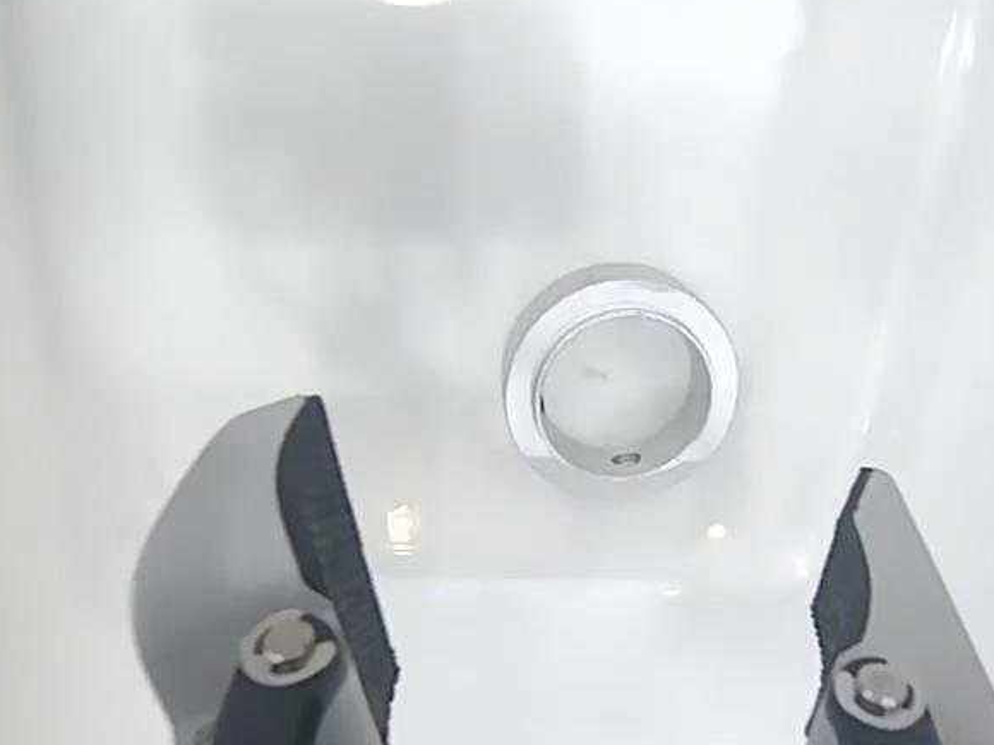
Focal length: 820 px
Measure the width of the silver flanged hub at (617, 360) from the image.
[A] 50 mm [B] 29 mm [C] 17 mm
A

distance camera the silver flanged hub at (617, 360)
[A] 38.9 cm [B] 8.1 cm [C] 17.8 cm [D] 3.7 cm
C

